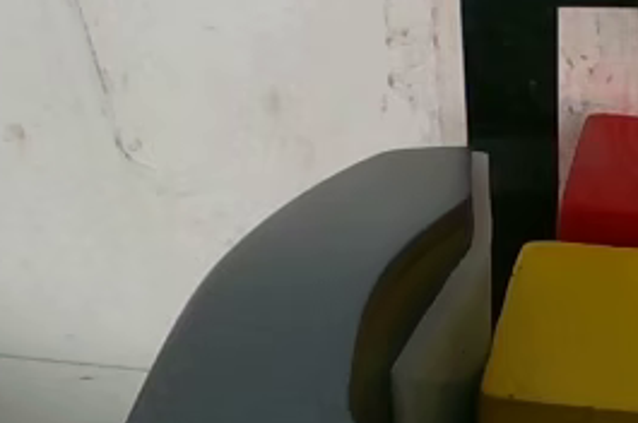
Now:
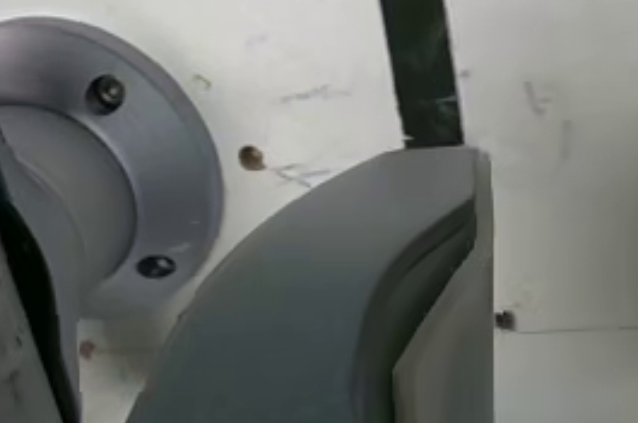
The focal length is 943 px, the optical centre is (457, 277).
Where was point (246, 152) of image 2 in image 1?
out of view
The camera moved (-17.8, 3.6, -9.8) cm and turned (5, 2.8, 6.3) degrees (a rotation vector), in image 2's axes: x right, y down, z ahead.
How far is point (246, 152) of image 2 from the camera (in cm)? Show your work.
Same point in image 1: out of view, so can't triangulate
Estimated depth ≈ 31.3 cm
